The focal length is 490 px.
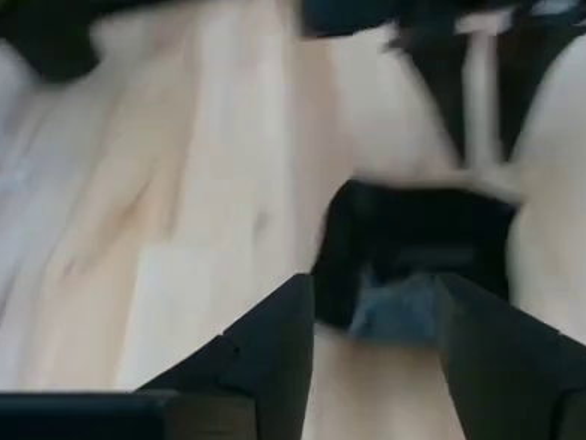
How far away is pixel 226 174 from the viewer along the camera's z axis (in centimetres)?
31.6

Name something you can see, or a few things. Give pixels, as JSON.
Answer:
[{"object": "plate", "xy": [417, 258]}]

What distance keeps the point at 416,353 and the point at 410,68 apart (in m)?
0.14

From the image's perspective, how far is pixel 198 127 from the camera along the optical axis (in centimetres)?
35.4

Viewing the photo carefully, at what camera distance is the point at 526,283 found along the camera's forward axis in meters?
0.22

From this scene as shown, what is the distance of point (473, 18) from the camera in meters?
0.24

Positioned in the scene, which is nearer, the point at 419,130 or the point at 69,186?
the point at 419,130

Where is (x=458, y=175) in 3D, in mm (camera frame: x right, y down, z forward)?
(95, -25, 269)

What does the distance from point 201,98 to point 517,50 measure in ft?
0.77

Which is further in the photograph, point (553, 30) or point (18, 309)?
point (18, 309)

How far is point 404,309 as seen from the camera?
207 mm

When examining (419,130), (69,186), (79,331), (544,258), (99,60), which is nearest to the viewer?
(544,258)

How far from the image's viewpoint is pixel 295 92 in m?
0.36

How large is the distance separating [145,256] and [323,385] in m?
0.13

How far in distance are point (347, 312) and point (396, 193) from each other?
2.84 inches

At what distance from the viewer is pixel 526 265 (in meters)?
0.23

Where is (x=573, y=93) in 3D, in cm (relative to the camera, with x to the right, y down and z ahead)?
(17.8, -8.0, 29.1)

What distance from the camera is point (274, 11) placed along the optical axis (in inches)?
17.50
